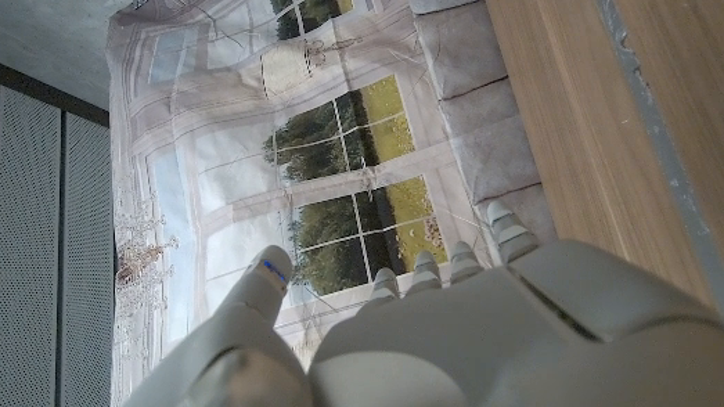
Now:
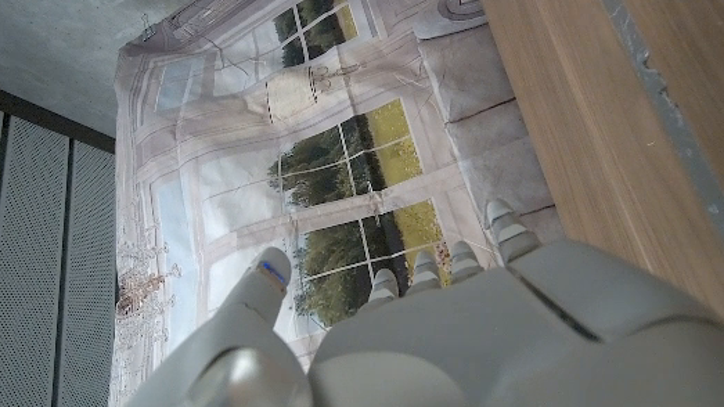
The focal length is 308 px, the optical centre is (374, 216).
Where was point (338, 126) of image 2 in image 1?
[333, 101]
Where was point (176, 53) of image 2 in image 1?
[168, 23]
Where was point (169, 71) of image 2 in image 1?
[162, 41]
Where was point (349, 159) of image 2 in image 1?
[343, 135]
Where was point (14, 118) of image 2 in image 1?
[3, 88]
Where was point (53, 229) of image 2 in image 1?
[49, 201]
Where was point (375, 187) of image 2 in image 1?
[368, 163]
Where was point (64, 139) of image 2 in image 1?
[55, 110]
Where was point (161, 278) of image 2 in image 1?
[159, 249]
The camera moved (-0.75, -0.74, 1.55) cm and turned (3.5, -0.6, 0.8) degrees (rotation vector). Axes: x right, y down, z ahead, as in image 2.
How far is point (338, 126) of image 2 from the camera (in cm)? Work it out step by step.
Match in image 1: (333, 101)
Lens distortion: small, but non-square pixels can throw off triangulation
Estimated depth: about 59.6 cm
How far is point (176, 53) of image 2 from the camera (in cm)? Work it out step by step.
Match in image 1: (168, 23)
Lens distortion: small, but non-square pixels can throw off triangulation
Estimated depth: about 80.2 cm
